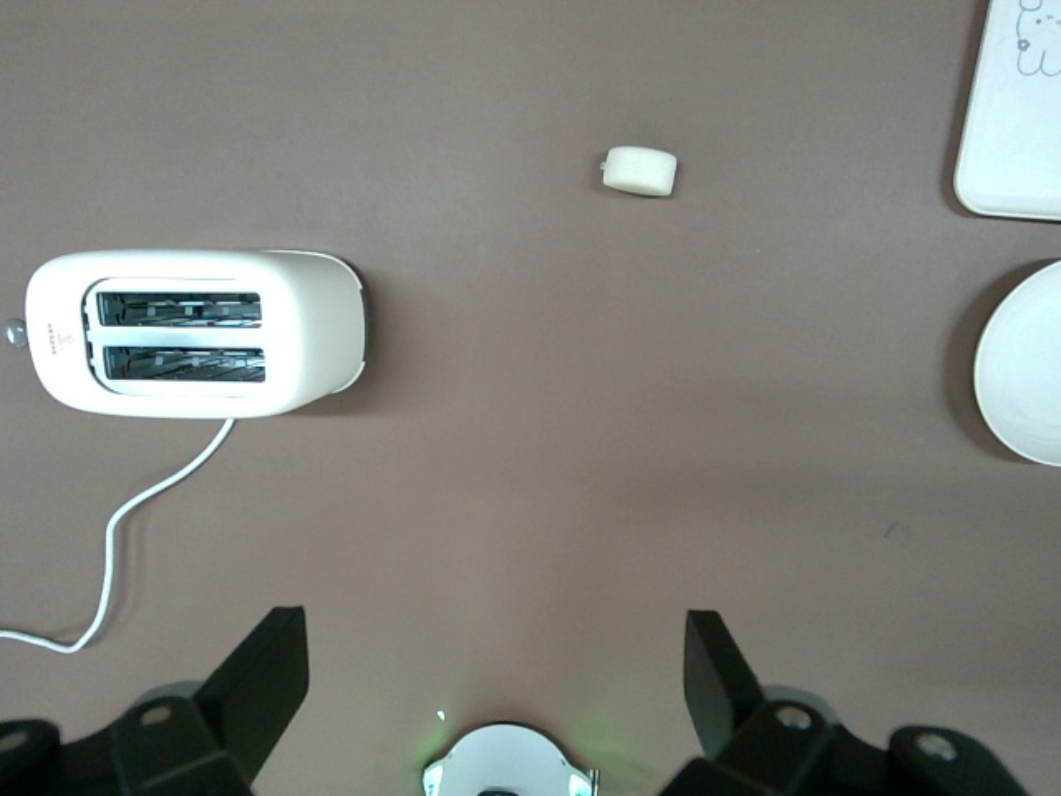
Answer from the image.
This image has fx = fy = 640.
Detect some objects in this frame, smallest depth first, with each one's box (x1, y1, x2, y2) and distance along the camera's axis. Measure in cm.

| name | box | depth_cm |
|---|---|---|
| white dome-shaped device | [27, 250, 366, 418] | 49.7 |
| white dome-shaped device | [602, 146, 676, 197] | 56.3 |
| white tray | [955, 0, 1061, 221] | 57.5 |
| white plate | [975, 260, 1061, 466] | 61.1 |

